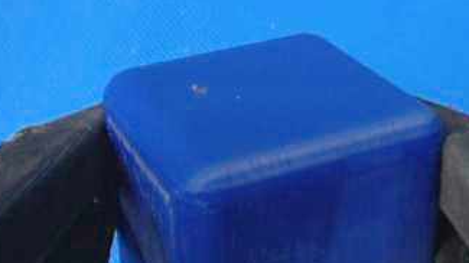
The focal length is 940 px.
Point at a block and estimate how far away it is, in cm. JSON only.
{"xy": [280, 192], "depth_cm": 10.7}
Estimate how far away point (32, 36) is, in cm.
25.8
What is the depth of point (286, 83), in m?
0.127
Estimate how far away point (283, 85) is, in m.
0.126
